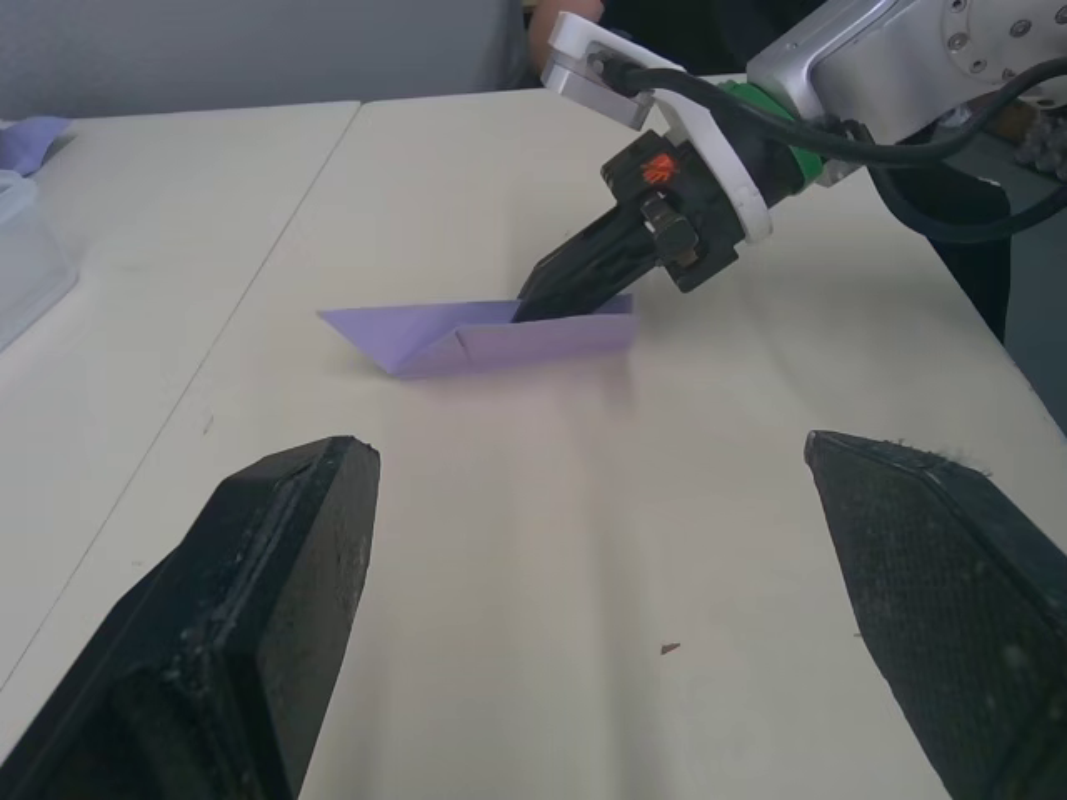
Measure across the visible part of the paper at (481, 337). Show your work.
Real size: about 13.1 cm
Edges: (356, 345), (635, 329)
Size in the image = sqrt((635 - 356)^2 + (345 - 329)^2) = 279 px
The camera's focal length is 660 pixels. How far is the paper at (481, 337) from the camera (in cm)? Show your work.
Depth = focal length * real size / size in the image = 660 * 13.1 / 279 = 31.0 cm
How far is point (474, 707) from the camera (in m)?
0.20
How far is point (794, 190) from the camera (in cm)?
25.3
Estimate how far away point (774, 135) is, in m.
0.22
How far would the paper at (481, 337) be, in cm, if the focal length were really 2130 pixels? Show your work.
Depth = focal length * real size / size in the image = 2130 * 13.1 / 279 = 100.0 cm
